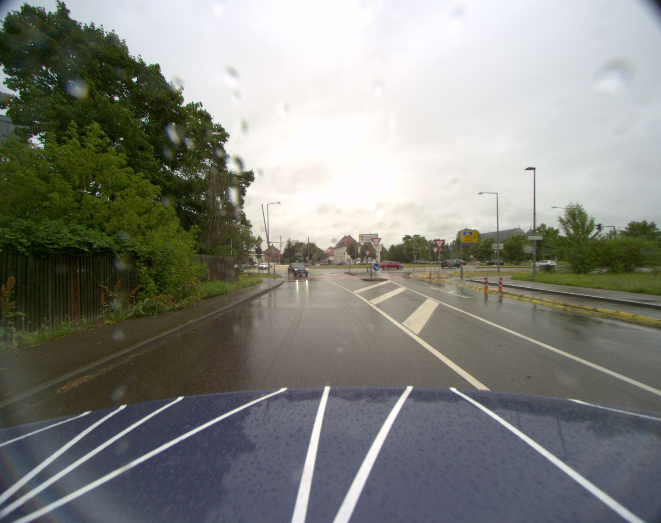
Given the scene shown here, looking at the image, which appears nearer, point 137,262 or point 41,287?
point 41,287

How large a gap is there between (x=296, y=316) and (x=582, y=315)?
8975 millimetres

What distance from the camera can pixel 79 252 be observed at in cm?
552

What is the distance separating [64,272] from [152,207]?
638 centimetres

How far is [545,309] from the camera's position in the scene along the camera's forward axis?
8339 millimetres

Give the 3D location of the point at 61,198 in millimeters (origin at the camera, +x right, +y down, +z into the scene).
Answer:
(-8373, -1932, 7496)

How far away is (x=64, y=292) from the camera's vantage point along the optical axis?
18.4ft

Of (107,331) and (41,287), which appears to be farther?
(107,331)

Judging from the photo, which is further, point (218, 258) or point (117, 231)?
point (218, 258)

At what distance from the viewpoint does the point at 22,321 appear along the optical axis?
4.76m

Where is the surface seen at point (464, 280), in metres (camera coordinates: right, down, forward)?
(12.21, 1.73, 22.58)

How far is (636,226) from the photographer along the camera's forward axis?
65.4 m

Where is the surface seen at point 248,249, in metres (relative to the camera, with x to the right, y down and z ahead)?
(-11.90, -1.68, 35.15)

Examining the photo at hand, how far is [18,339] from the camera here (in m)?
4.67

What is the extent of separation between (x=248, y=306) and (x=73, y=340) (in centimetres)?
522

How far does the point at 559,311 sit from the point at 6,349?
45.1ft

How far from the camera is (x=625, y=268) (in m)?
19.7

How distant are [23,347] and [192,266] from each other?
560cm

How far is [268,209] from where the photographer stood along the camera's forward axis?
32.4 m

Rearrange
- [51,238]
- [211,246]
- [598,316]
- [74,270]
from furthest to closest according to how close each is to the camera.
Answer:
[211,246] > [598,316] > [74,270] > [51,238]

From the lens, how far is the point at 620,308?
28.8 feet

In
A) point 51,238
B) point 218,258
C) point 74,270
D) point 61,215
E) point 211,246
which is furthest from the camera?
point 211,246

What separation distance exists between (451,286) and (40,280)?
59.4ft
